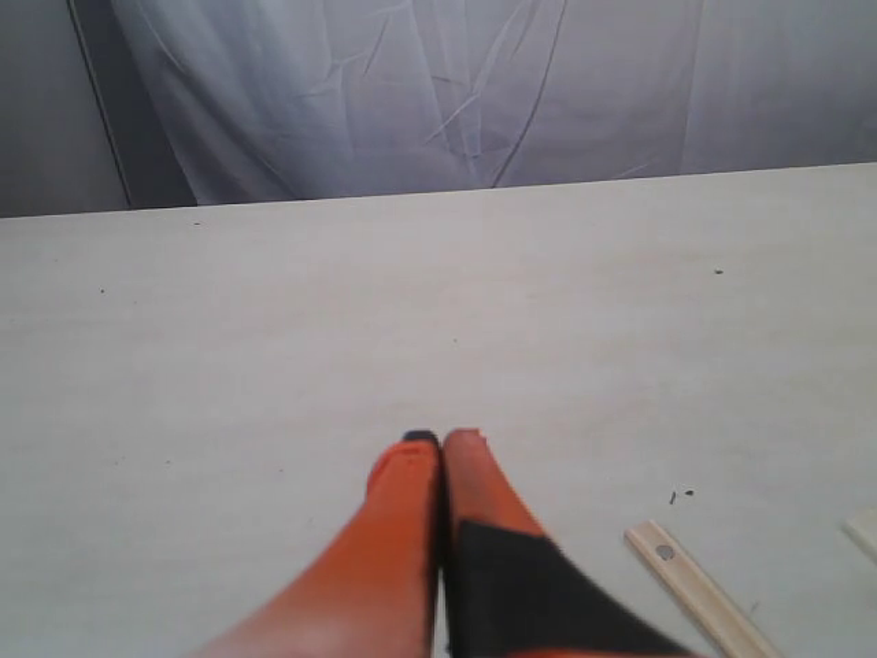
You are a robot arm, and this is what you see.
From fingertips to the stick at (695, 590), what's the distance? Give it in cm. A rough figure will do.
23
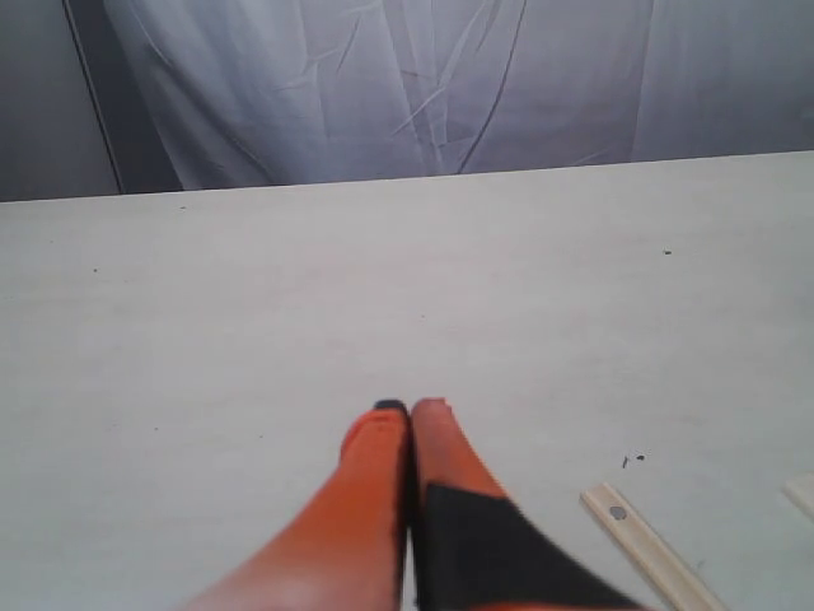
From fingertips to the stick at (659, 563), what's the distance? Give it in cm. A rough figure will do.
23
